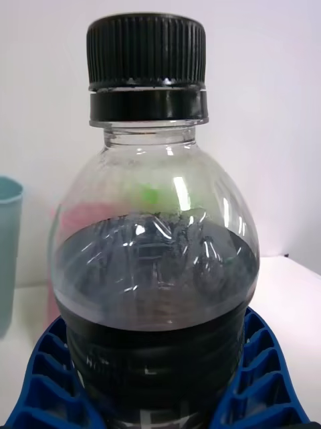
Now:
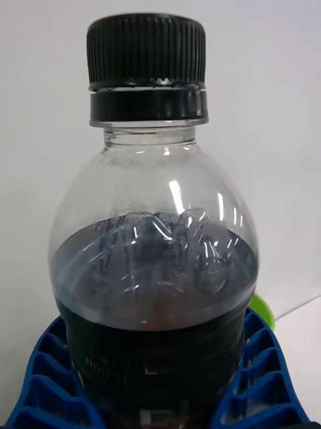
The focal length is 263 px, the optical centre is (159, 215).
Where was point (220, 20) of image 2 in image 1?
[205, 27]
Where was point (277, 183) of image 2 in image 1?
[240, 148]
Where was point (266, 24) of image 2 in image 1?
[237, 34]
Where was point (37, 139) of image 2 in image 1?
[86, 82]
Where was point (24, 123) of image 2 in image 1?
[81, 71]
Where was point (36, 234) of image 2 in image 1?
[77, 140]
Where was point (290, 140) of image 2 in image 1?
[252, 118]
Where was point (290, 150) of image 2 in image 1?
[252, 126]
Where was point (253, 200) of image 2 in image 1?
[220, 156]
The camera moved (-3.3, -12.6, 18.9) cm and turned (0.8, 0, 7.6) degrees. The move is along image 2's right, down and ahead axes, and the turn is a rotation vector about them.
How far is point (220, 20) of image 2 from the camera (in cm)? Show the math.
Same point in image 1: (205, 27)
Lens distortion: small
With the camera's turn undone = (205, 27) rotated by (-0.8, 0, -7.6) degrees = (180, 28)
Parallax in x = 180 - 220 = -40 px
Pixels from centre = 180 - 159 = 21 px
Depth = (focal length * move right - pixels from centre * move ahead) / parallax = (263 * (-3.3) - 21 * 18.9) / (-40) = (-867.9 - 396.9) / (-40) = -1264.8 / (-40) = 31.6 cm
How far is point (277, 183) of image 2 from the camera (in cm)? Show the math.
Same point in image 1: (240, 148)
Lens distortion: small
With the camera's turn undone = (240, 148) rotated by (-0.8, 0, -7.6) degrees = (230, 142)
Parallax in x = 230 - 277 = -47 px
Pixels from centre = 230 - 159 = 71 px
Depth = (focal length * move right - pixels from centre * move ahead) / parallax = (263 * (-3.3) - 71 * 18.9) / (-47) = (-867.9 - 1341.9) / (-47) = -2209.8 / (-47) = 47.0 cm
